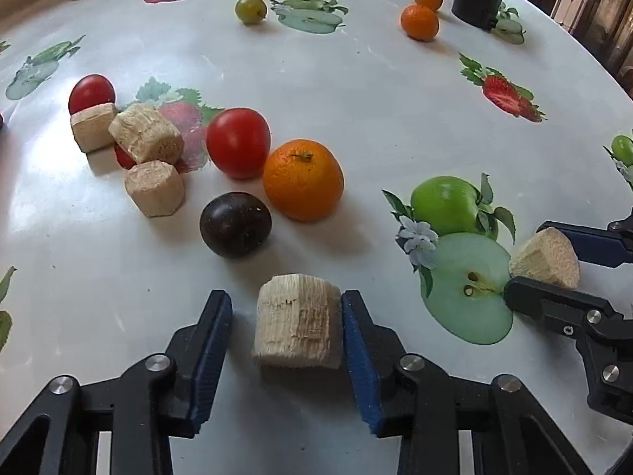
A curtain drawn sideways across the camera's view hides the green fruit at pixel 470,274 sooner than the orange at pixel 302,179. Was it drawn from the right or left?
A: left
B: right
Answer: B
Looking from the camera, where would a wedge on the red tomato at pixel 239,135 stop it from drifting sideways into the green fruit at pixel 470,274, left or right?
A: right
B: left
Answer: A
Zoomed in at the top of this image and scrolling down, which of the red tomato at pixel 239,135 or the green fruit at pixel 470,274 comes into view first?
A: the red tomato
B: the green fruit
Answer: A
